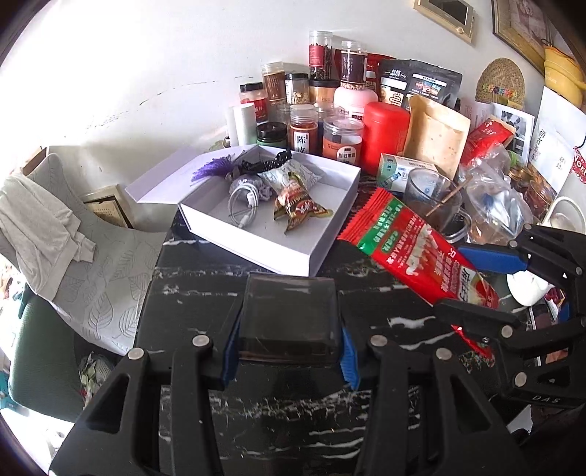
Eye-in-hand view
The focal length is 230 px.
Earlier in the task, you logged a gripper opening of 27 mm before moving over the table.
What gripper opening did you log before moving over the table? 27 mm
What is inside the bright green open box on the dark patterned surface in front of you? The open box is white, not green, and it holds a few small packets and some cable-like items.
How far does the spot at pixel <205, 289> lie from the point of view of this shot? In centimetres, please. ~28.8 centimeters
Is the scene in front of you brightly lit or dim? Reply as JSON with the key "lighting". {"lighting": "bright"}
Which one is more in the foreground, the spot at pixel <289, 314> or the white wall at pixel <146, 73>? the spot at pixel <289, 314>
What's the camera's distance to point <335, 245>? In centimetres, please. ~33.3 centimeters
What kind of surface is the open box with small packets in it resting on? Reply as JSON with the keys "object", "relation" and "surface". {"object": "open box", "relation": "on", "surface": "dark surface with a light leaf-like pattern"}
